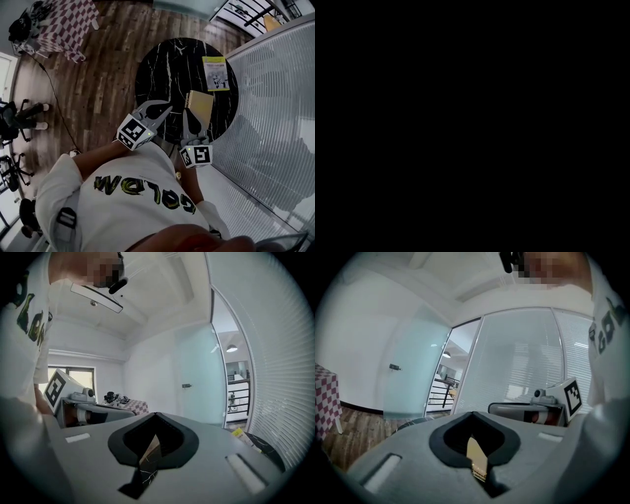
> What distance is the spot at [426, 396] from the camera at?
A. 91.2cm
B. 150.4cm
B
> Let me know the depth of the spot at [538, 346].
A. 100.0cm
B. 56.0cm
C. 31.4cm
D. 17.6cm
B
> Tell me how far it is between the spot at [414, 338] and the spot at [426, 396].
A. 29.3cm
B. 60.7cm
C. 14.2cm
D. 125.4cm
D
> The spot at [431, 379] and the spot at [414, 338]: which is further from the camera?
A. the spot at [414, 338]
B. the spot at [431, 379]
B
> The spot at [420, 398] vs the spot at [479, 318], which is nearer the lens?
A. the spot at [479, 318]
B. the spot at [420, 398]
A
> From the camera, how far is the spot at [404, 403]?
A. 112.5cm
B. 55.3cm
A
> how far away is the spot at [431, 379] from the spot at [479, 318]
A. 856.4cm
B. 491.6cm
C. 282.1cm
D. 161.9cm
D
